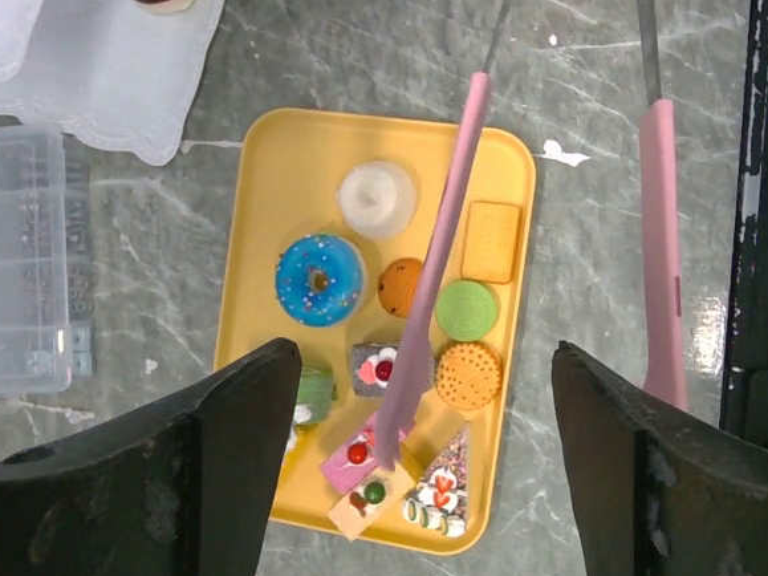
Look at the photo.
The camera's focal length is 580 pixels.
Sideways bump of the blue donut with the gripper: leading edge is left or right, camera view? left
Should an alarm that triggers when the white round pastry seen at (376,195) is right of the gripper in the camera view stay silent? yes
